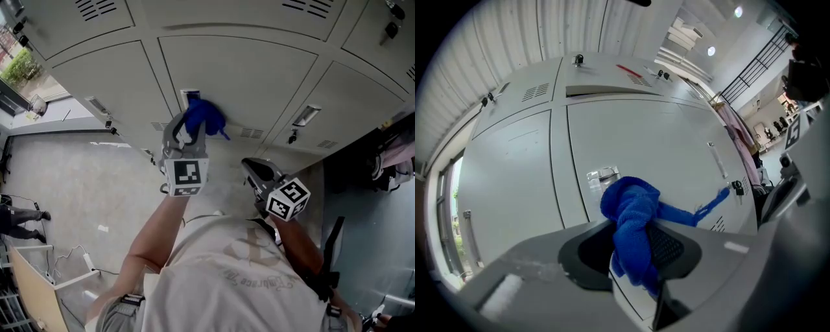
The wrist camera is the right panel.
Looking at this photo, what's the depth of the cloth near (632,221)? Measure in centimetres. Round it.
8 centimetres
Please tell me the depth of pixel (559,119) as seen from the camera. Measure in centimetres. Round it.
14 centimetres
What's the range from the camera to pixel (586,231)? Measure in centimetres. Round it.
7 centimetres
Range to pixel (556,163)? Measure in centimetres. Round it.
12 centimetres
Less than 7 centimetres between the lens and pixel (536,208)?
no
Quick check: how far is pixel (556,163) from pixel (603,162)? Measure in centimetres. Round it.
6 centimetres
